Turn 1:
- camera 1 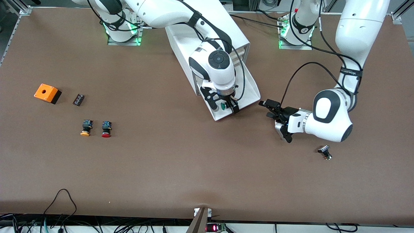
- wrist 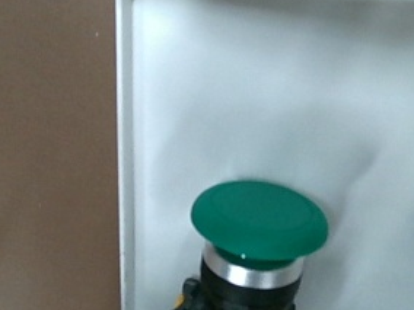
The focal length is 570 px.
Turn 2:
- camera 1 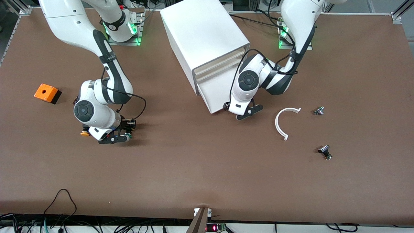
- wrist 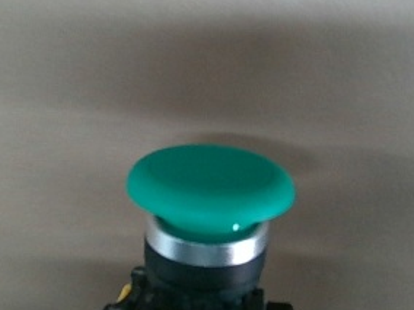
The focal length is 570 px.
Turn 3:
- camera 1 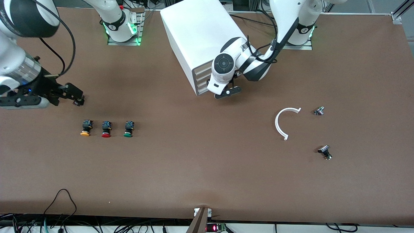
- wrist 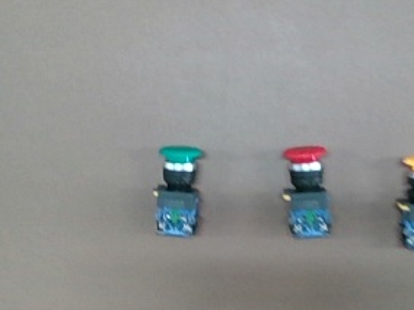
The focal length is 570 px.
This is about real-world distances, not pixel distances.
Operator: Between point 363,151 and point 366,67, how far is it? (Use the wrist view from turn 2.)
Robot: approximately 2.6 centimetres
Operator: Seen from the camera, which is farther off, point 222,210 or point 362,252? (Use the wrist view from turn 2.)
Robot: point 362,252
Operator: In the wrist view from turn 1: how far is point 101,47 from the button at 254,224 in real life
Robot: approximately 11.1 centimetres
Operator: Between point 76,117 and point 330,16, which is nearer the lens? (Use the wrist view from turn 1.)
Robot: point 330,16
